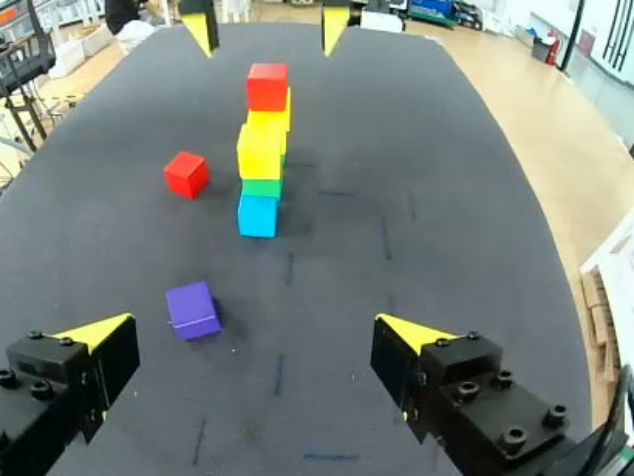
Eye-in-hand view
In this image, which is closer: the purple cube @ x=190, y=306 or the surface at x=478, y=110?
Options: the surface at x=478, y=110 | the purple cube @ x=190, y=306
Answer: the purple cube @ x=190, y=306
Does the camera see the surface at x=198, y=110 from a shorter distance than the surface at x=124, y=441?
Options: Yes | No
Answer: No
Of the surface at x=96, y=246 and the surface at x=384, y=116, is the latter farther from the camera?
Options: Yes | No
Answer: Yes
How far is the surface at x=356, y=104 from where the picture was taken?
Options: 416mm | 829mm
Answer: 416mm
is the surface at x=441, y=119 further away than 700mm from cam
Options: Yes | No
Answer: No
